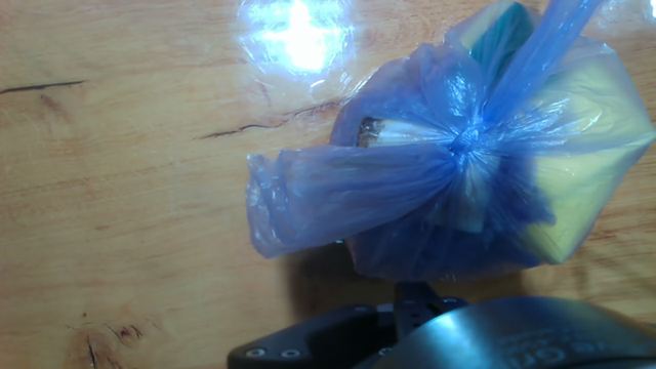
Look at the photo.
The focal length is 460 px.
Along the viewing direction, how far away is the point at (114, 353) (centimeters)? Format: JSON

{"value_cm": 44.0}

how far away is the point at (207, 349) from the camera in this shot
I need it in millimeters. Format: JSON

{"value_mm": 443}

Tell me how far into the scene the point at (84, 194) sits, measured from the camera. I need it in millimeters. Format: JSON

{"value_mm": 410}

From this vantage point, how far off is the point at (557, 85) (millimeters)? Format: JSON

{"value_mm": 300}

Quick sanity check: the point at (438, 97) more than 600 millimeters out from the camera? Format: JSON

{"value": false}

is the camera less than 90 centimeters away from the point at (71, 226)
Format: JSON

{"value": true}

